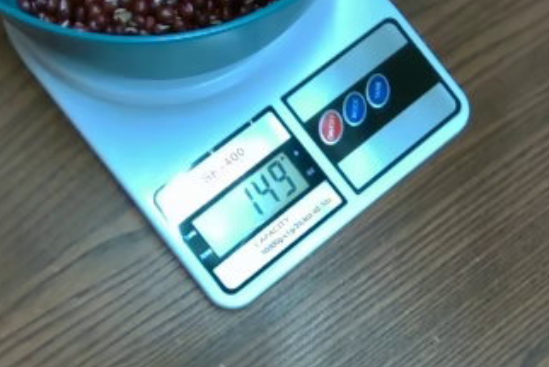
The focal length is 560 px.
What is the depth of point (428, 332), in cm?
25.2
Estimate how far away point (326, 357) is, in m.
0.25
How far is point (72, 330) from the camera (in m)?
0.25
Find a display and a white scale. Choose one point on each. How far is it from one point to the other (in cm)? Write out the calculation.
Display: at (254, 200), depth ~ 24.4 cm
White scale: at (254, 151), depth ~ 24.7 cm
Gap across the image ~ 2.2 cm
Depth gap = 24.7 - 24.4 = 0.3 cm
Straight-line distance = sqrt(gap across the image**2 + depth gap**2) = sqrt(2.2**2 + 0.3**2) = 2.2 cm
